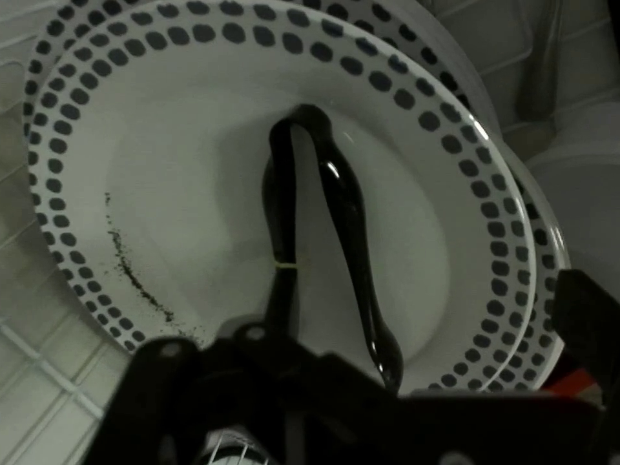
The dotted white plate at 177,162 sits 23.4 centimetres from the camera.
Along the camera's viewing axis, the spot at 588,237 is 25.1 centimetres out.
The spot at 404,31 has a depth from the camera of 18.3 centimetres.
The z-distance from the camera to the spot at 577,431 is 8.3 centimetres.
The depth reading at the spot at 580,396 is 27.3 centimetres.
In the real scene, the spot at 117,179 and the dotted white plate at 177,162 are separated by 3.6 centimetres, point to point.
